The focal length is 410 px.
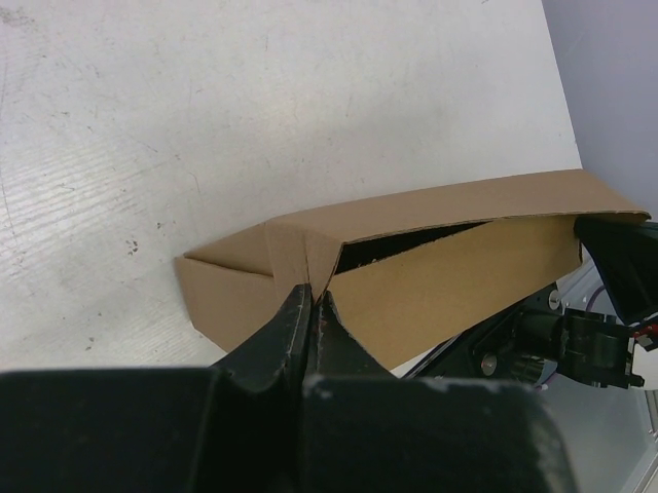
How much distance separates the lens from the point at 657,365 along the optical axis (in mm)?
390

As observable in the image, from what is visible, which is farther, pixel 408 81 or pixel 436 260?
pixel 408 81

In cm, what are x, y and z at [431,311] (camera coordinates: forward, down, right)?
(20.3, 3.0, 5.2)

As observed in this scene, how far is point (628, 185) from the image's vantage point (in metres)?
0.662

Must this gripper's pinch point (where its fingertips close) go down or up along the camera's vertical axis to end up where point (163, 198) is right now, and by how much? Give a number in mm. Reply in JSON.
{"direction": "up", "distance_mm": 59}

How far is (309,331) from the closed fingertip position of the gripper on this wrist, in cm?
4.8

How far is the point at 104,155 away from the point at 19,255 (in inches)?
3.60

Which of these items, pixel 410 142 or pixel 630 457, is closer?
pixel 410 142

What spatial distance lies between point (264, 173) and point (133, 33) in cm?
14.7

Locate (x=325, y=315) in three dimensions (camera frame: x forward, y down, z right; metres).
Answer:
(0.111, 0.018, 0.000)

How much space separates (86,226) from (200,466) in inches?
12.39

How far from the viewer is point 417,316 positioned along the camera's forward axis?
0.651 ft

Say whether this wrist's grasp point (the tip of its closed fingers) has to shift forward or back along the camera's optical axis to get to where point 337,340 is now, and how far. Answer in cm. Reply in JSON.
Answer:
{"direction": "back", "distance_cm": 5.6}

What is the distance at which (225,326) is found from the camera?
255 millimetres

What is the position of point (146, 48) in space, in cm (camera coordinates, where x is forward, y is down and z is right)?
(31.3, -15.8, -14.1)

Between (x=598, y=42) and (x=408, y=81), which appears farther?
(x=598, y=42)

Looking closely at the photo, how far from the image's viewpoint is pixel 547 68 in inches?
23.06

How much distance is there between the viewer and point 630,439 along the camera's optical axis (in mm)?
771

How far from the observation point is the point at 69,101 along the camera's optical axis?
0.947 ft

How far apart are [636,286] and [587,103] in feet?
1.621

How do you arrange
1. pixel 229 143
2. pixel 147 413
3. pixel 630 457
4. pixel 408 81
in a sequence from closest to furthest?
pixel 147 413 → pixel 229 143 → pixel 408 81 → pixel 630 457

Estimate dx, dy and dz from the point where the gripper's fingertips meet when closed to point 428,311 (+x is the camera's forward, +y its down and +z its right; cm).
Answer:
(5.2, 1.3, 5.5)

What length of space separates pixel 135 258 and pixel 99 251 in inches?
1.01

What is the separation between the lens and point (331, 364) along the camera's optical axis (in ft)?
0.260

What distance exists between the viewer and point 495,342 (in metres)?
0.527

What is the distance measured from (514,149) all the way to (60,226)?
0.535 m

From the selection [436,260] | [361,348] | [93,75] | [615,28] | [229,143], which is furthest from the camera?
[615,28]
